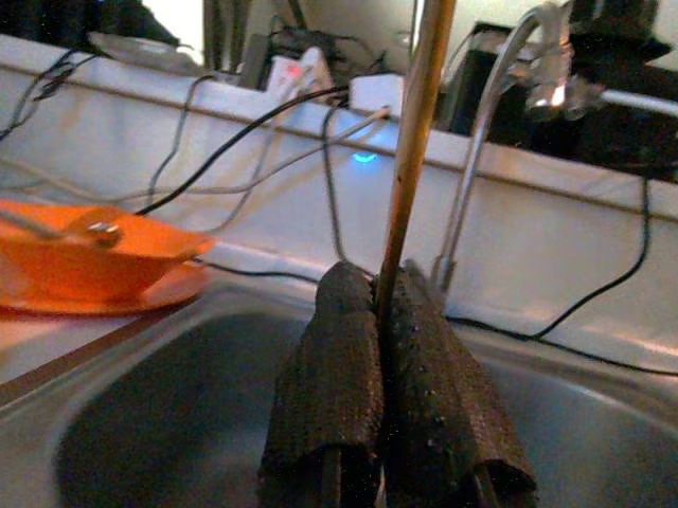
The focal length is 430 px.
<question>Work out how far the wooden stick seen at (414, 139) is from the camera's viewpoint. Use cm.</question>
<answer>Around 6.7 centimeters</answer>
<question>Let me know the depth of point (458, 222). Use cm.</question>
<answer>Around 48.3 centimeters</answer>
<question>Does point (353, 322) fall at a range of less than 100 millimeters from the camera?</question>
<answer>Yes</answer>
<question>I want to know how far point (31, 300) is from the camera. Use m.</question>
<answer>Around 0.306 meters</answer>
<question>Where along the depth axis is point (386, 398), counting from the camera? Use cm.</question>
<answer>Around 6.8 centimeters</answer>
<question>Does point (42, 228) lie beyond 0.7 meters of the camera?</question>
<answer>No</answer>
